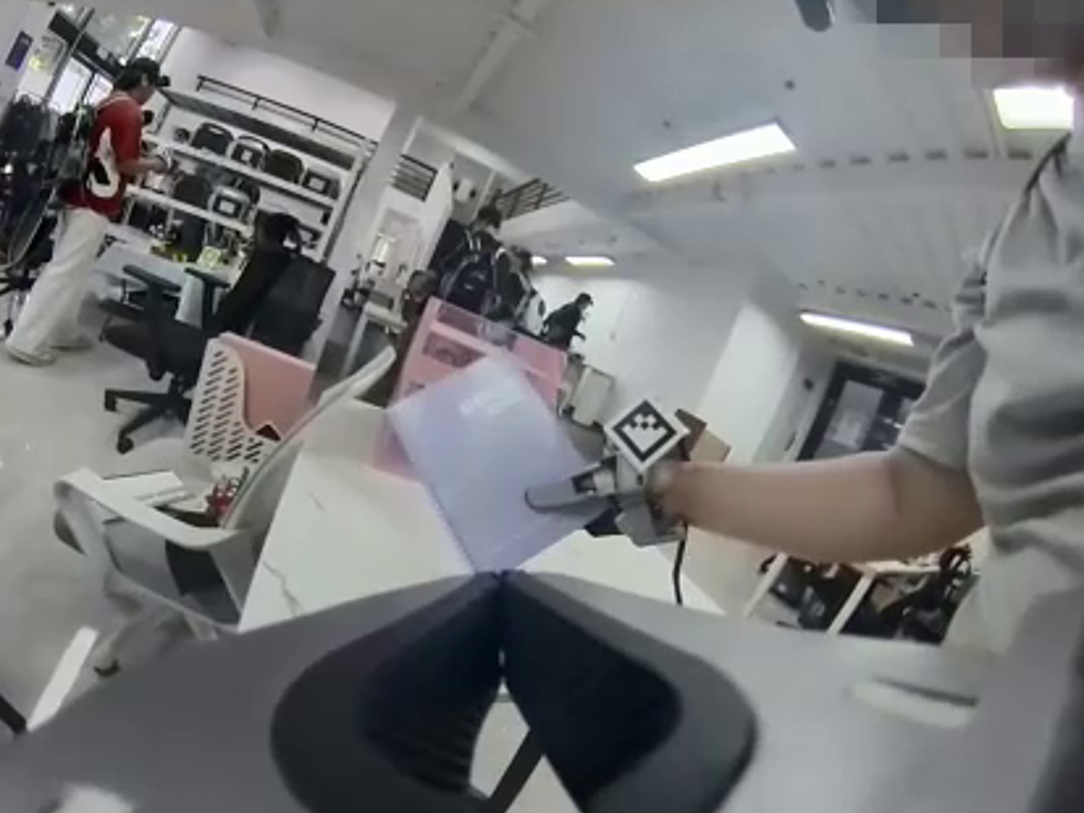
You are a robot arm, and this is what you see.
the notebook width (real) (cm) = 18.3
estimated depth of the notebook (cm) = 49.8
